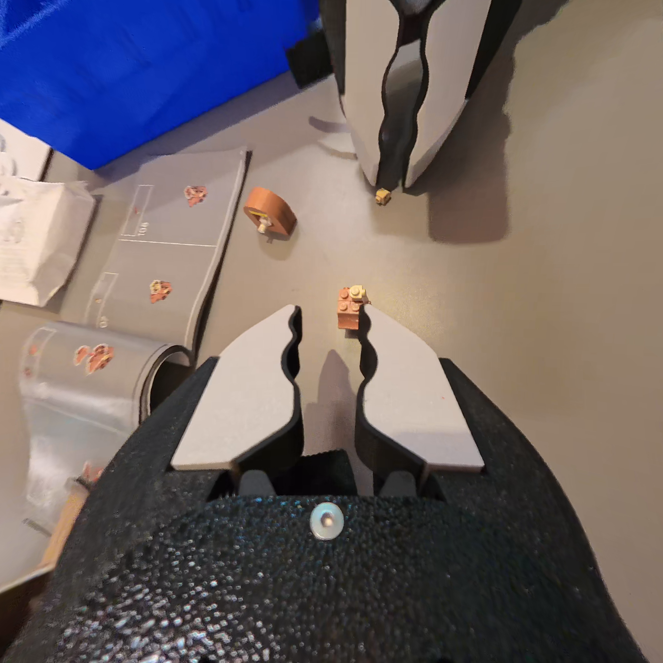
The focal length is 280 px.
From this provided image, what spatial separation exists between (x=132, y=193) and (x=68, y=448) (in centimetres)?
24.0

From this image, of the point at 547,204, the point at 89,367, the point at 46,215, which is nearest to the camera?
the point at 547,204

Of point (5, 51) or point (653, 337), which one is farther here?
point (5, 51)

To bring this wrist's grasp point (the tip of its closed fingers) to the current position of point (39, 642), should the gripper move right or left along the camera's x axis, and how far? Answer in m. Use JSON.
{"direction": "left", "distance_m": 0.041}

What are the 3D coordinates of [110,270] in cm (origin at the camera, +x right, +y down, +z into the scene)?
(-20.6, -5.7, 26.0)

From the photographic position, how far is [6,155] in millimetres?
350

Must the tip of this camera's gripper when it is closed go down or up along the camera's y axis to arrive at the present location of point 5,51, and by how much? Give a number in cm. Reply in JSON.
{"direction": "up", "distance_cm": 18.9}

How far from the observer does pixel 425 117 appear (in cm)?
16.0

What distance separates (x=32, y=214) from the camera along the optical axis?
268mm

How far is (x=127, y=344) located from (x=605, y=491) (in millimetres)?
300

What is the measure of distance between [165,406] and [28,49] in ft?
1.011

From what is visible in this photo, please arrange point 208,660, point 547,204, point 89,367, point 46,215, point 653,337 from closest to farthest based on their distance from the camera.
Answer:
point 208,660 → point 653,337 → point 547,204 → point 89,367 → point 46,215

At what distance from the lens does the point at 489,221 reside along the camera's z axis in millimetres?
182

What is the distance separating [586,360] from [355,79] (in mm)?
200

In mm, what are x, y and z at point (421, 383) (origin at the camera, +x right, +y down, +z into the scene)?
(27, 16, 83)

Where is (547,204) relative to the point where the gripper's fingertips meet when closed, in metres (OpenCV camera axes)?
(0.137, -0.069, 0.032)

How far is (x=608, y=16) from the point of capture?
189 millimetres

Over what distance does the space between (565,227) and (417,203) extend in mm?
91

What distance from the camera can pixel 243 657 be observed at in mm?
36

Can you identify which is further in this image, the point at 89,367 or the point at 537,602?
the point at 89,367

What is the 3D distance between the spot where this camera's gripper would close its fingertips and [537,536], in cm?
11.1

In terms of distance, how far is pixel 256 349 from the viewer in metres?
0.096

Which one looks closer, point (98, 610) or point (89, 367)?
point (98, 610)

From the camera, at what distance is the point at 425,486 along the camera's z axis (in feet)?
0.208

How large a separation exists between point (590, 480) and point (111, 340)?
0.307 metres

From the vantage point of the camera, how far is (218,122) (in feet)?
0.886

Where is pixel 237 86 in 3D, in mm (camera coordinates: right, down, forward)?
(-88, -229, 261)
